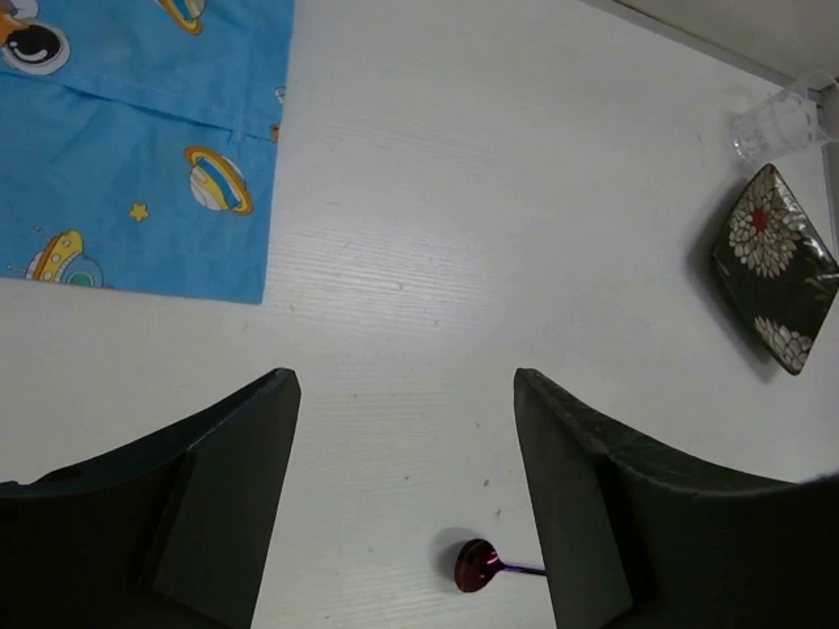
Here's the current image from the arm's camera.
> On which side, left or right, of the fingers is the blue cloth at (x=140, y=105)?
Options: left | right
left
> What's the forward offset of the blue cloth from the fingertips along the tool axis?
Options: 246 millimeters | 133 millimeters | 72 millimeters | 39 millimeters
246 millimeters
